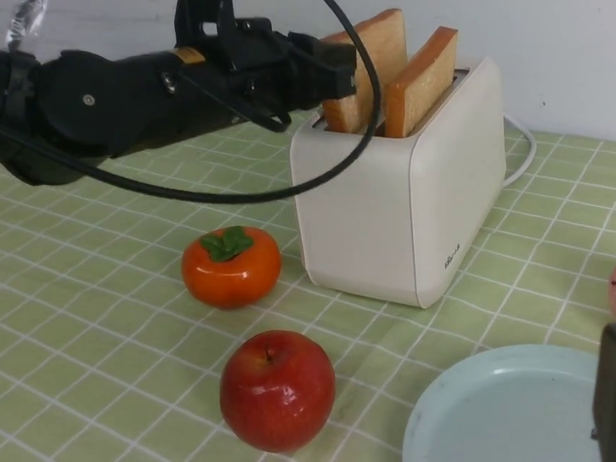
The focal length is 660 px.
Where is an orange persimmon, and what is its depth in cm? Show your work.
Pixel: (233, 260)
Edge pixels: (184, 283), (279, 251)
Apparent size = √((279 - 184)² + (283 - 251)²) = 100 px
Physical size ≈ 8.9 cm
Depth = focal length · physical size / apparent size = 660 · 8.9 / 100 = 58.7 cm
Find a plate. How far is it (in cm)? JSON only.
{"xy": [504, 409], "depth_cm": 47.9}
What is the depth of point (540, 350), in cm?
50.5
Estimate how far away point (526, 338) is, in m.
0.541
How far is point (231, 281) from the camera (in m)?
0.583
